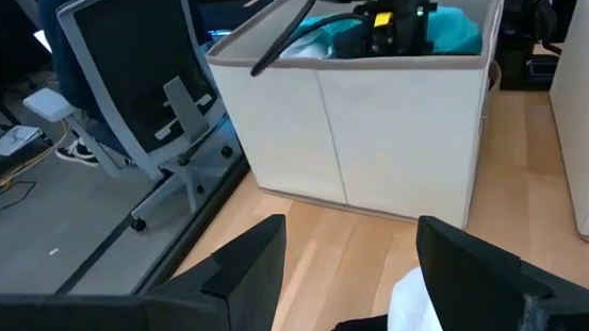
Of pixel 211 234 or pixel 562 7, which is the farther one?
pixel 562 7

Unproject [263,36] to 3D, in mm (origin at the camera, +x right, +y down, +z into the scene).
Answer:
(-40, -170, 459)

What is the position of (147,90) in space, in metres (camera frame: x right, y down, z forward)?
(-0.546, -0.277, 1.314)

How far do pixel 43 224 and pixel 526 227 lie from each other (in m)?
2.45

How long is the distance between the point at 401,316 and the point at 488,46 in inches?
9.05

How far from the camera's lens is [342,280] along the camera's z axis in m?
0.37

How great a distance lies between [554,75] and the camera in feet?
1.74

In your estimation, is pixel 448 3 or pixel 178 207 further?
pixel 178 207

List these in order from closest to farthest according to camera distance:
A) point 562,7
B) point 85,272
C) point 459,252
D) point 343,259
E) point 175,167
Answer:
point 459,252
point 343,259
point 562,7
point 85,272
point 175,167

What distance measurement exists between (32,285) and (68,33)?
4.378 feet

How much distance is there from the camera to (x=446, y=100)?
300 mm

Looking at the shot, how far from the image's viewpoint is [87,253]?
177.7cm

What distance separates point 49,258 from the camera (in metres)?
1.83

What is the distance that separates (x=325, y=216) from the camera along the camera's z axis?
44.1cm

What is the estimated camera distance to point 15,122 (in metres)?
3.06

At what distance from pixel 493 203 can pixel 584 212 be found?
8.7cm

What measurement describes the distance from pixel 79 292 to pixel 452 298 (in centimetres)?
190.8

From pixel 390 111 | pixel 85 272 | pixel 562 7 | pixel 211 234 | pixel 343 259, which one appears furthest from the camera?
pixel 85 272

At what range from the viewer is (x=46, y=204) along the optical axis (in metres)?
2.21

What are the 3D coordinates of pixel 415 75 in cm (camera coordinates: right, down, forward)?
(10.6, -7.9, 29.6)

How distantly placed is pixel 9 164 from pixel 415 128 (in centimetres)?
328.5

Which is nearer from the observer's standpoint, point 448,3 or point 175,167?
point 448,3

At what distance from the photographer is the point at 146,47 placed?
124.7cm
